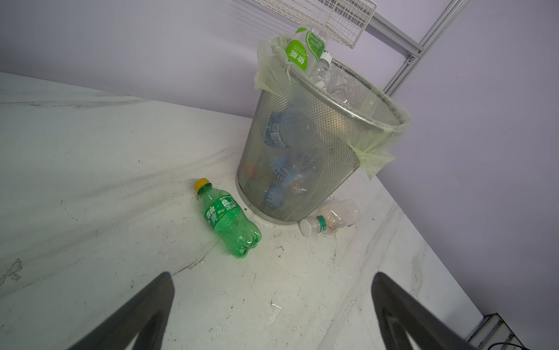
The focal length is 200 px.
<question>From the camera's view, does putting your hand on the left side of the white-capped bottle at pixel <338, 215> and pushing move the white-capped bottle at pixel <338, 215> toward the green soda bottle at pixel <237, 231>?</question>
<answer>no</answer>
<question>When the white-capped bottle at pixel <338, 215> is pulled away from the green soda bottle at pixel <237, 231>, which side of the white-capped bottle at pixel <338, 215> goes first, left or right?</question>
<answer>right</answer>
